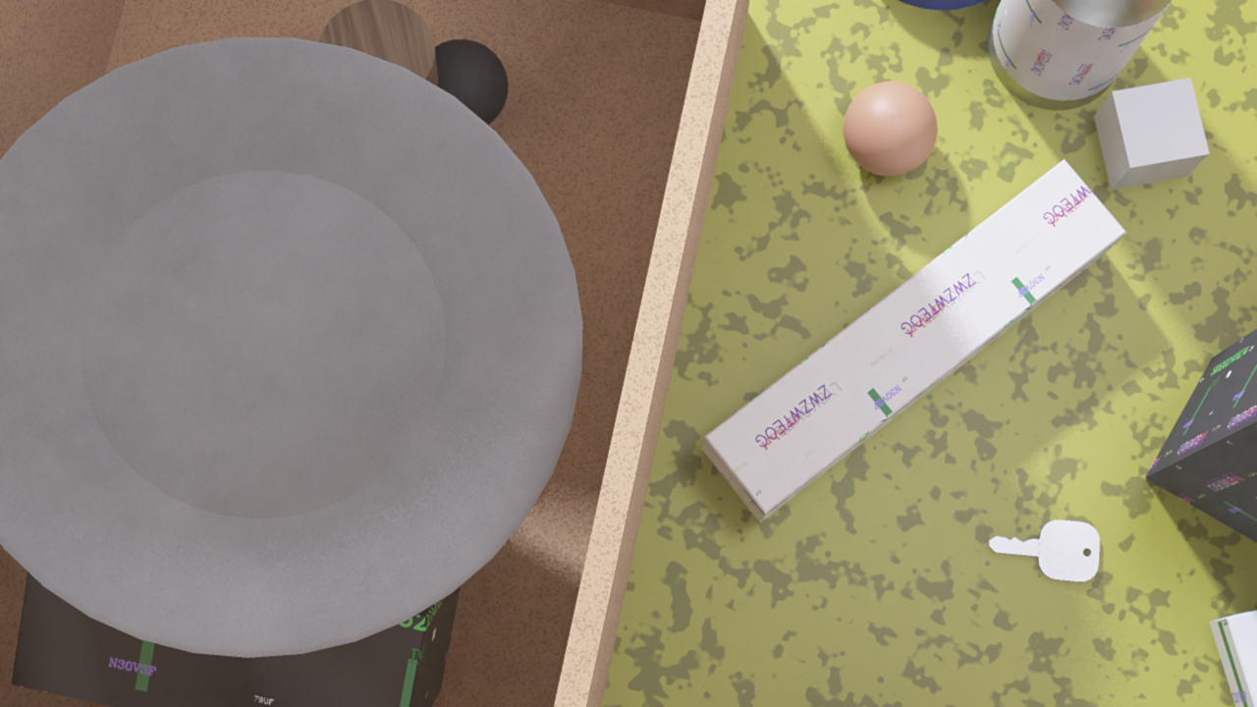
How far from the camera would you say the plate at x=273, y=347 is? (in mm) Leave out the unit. 692
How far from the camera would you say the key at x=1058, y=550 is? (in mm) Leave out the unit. 866
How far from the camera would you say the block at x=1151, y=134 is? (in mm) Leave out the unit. 869
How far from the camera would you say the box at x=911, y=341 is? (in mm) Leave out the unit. 848
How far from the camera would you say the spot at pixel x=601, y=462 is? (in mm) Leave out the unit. 875
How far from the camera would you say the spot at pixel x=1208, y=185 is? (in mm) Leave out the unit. 901
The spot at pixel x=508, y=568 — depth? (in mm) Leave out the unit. 866
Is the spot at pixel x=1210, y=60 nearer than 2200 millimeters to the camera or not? Yes
